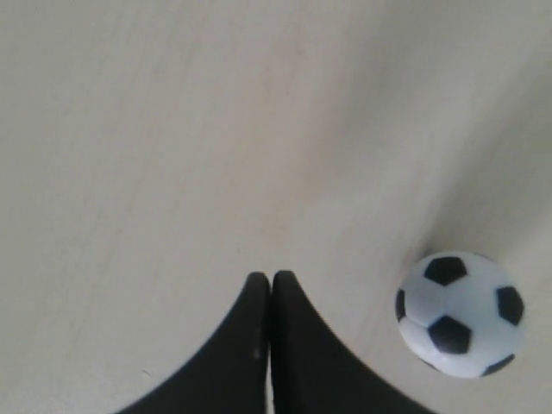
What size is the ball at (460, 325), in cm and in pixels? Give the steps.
Real span ≈ 3.2 cm
Endpoints: (460, 252), (460, 377)
Span in the image = 377 − 252 = 125 px
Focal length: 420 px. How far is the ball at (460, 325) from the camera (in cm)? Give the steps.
Distance = focal length × real span / span in the image = 420 × 3.2 / 125 = 10.8 cm
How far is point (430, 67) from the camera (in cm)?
12.7
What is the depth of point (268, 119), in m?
0.13
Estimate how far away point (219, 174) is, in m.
0.14
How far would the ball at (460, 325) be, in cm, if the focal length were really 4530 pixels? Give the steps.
Distance = focal length × real span / span in the image = 4530 × 3.2 / 125 = 116.0 cm
